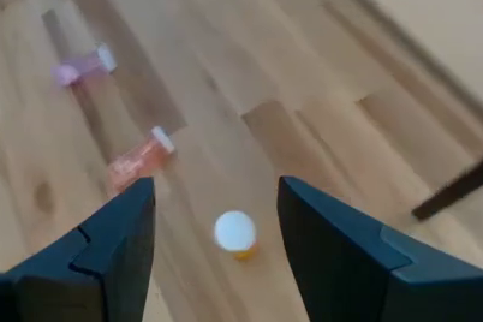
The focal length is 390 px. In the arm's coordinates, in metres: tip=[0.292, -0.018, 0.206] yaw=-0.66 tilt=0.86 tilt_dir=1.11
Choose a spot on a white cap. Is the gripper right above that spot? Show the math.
White cap: at (234, 232)
Spot straight below the gripper: (263, 277)
Error right in the image ~ -0.013 m
Error up in the image ~ 0.022 m
Image right, in the arm's axes = (cos(yaw), sin(yaw)) = (cos(-0.66), sin(-0.66)) = (0.790, -0.613)
Image up, in the arm's axes = (-sin(yaw), cos(yaw)) = (0.613, 0.790)
Move = error right * image right + error up * image up = -0.013 * (0.790, -0.613) + 0.022 * (0.613, 0.790) = (0.003, 0.025) m
New position = tip + move = (0.292, -0.018) + (0.003, 0.025) = (0.295, 0.007) m
Distance to move = sqrt(0.003**2 + 0.025**2) = 0.025 m
Lined up (within 0.02 m)? 0.025 >= 0.02, so no
